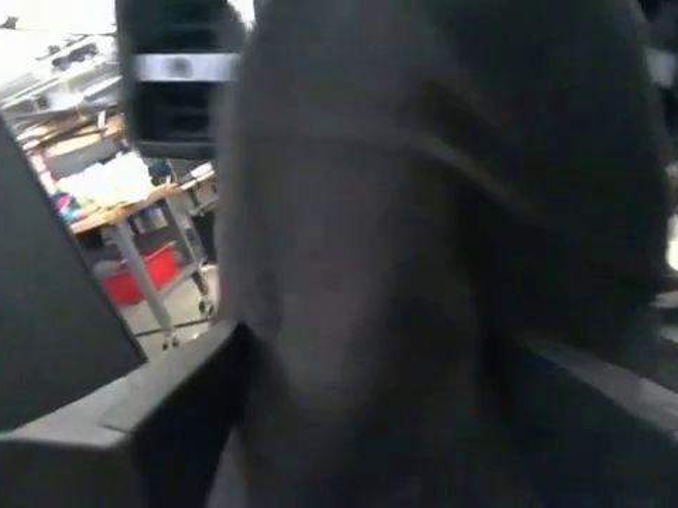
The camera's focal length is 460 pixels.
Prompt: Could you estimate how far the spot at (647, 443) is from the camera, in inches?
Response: 2.4 inches.

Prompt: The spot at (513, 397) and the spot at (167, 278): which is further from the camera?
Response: The spot at (167, 278).

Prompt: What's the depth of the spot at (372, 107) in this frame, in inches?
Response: 3.3 inches.

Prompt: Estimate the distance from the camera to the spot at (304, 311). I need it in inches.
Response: 3.5 inches.

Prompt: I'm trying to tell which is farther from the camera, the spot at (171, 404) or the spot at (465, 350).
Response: The spot at (465, 350).

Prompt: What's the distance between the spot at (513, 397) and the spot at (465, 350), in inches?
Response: 0.6 inches.

